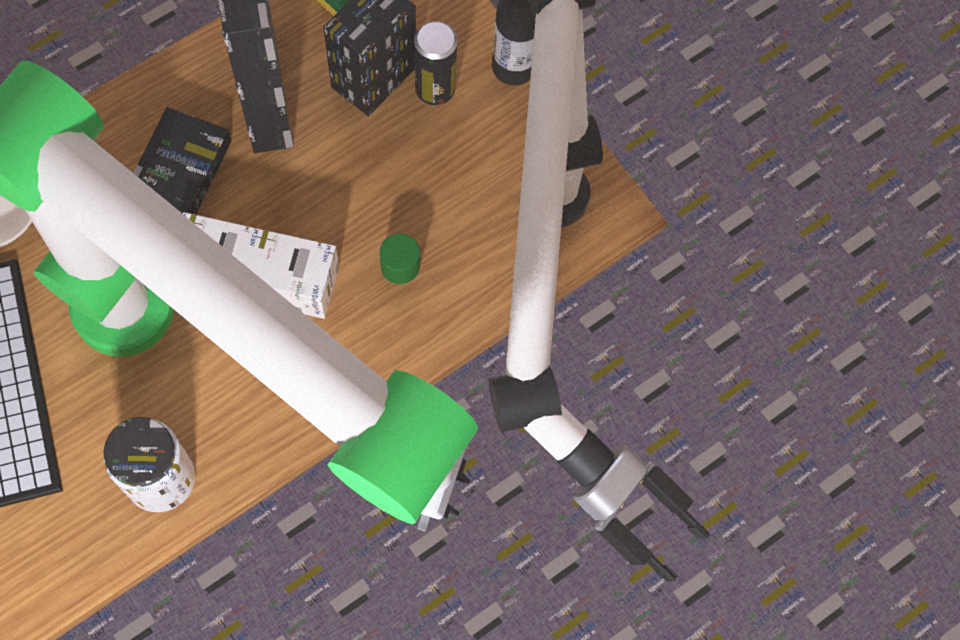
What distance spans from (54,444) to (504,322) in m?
0.565

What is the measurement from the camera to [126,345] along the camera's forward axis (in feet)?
5.865

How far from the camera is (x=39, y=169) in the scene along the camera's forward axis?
1.318 m

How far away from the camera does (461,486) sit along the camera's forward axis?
8.778 feet

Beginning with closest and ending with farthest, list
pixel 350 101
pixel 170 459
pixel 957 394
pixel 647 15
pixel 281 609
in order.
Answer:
pixel 170 459 < pixel 350 101 < pixel 281 609 < pixel 957 394 < pixel 647 15

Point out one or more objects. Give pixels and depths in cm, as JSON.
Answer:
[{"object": "box", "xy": [370, 50], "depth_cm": 178.6}]

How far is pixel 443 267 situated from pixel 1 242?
549mm

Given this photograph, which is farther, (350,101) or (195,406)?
(350,101)

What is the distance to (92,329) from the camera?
5.878ft

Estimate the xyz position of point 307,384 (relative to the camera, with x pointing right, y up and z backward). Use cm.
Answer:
(-15.1, -5.6, -129.4)

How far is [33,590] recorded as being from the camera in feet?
5.659

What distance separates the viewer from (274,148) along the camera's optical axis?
6.257ft

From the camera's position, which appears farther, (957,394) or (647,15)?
(647,15)

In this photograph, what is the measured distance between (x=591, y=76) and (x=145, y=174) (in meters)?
1.300

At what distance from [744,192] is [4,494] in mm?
1626

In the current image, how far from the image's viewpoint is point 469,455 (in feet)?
8.839

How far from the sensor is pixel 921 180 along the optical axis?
9.518ft

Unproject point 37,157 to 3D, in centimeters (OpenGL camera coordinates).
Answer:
(-39.3, 14.4, -131.6)
